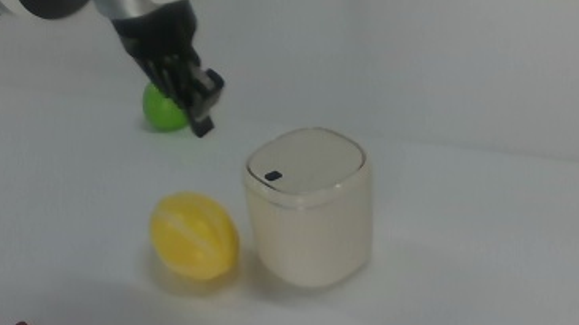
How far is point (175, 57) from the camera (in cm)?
89.6
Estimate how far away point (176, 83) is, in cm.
92.5
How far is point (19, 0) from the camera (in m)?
0.735
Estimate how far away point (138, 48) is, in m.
0.881
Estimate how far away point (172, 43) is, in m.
0.879
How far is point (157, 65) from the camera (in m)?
0.935
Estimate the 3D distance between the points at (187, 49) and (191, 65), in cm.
1.7
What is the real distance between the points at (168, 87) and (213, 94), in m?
0.062
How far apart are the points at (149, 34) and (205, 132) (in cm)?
15.1
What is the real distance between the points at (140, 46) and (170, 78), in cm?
5.3
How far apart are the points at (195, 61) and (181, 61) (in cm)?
1.6
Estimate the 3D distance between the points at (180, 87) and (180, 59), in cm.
4.9
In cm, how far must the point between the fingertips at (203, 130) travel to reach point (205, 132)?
1.7
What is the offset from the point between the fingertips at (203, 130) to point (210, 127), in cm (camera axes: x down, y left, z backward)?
-0.3, -0.7, 1.6
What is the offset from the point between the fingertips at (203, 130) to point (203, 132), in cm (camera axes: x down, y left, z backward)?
0.2, 0.0, 1.8
